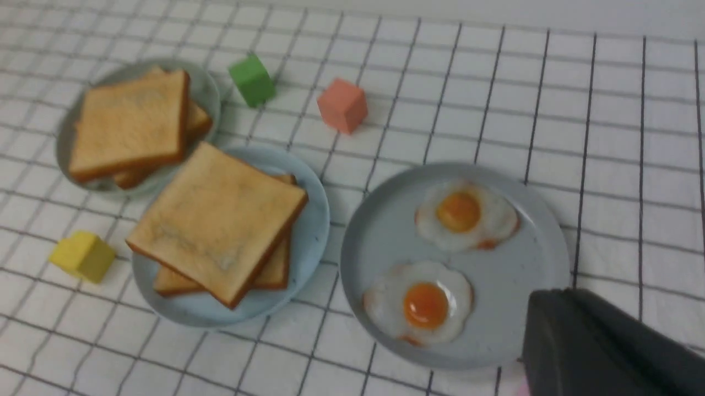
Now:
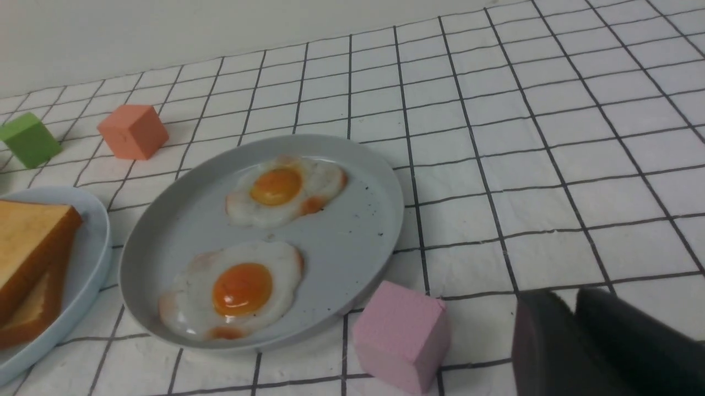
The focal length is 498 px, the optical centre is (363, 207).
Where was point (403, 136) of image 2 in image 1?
[577, 191]
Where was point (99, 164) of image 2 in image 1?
[309, 126]
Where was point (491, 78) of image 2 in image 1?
[674, 147]
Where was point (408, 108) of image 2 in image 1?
[589, 156]
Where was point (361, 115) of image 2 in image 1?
[542, 149]
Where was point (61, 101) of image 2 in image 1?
[269, 27]
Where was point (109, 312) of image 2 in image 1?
[324, 284]
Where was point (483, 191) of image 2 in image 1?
[637, 282]
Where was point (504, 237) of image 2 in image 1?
hidden
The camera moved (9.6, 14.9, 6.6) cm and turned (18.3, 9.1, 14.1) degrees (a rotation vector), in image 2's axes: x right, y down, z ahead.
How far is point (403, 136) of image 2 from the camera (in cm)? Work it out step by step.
Match in image 1: (577, 191)
Lens distortion: small
Without the rotation = (577, 191) rotated by (-18.3, -9.1, -14.1) degrees = (502, 307)
Parallax in y = 307 − 136 = 171 px
Pixels from centre = 307 − 207 = 100 px
Depth = (focal length × move down − pixels from centre × move ahead) ÷ parallax = (498 × 14.9 − 100 × 6.6) ÷ 171 = (7420.2 − 660) ÷ 171 = 6760.2 ÷ 171 = 39.5 cm
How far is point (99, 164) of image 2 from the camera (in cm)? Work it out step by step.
Match in image 1: (309, 126)
Lens distortion: small
Without the rotation = (309, 126) rotated by (-18.3, -9.1, -14.1) degrees = (228, 312)
Parallax in y = 312 − 164 = 148 px
Pixels from centre = 312 − 207 = 105 px
Depth = (focal length × move down − pixels from centre × move ahead) ÷ parallax = (498 × 14.9 − 105 × 6.6) ÷ 148 = (7420.2 − 693) ÷ 148 = 6727.2 ÷ 148 = 45.5 cm
